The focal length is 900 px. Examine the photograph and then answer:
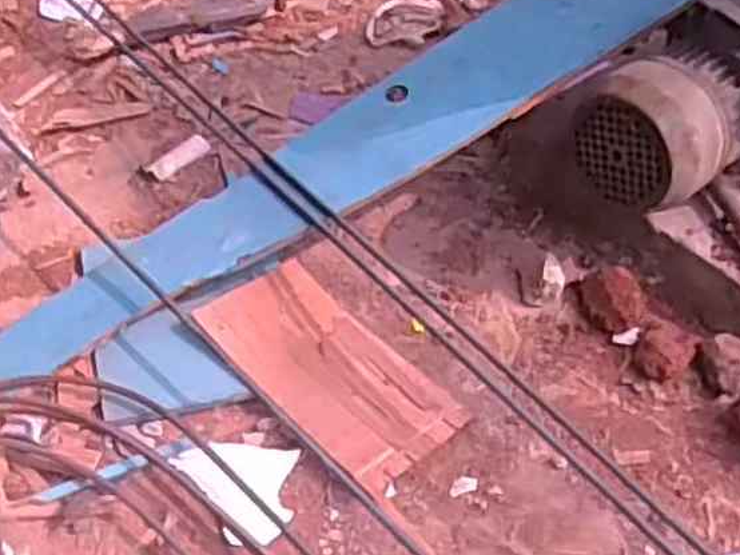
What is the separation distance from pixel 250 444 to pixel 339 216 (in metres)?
0.23

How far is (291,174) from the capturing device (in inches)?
35.29

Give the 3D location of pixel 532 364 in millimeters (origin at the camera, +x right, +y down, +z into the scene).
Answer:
(157, 86, 886)

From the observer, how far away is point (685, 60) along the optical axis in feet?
2.74

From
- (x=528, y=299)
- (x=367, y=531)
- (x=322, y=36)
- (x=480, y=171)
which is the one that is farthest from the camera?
(x=322, y=36)

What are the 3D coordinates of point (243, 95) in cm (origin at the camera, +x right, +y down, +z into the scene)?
(-15.5, -22.1, 110.4)

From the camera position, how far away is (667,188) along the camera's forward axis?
0.82m

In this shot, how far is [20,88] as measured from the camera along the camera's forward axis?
3.580 feet

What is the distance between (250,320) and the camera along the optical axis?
86.0 centimetres

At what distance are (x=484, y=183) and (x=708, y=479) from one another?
39.5cm

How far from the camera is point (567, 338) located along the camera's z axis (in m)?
0.90

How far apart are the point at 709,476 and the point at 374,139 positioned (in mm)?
443

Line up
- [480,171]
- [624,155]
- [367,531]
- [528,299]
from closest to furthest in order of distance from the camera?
[367,531]
[624,155]
[528,299]
[480,171]

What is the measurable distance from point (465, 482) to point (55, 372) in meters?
0.39

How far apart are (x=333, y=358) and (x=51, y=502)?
0.29 metres

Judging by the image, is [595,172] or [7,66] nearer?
[595,172]

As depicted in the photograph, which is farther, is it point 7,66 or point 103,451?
point 7,66

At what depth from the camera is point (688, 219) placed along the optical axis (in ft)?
2.99

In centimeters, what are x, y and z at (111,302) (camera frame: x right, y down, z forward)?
(-24.8, 2.3, 84.3)

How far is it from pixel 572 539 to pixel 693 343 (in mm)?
237

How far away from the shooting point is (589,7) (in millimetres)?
968

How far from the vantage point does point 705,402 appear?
857 mm
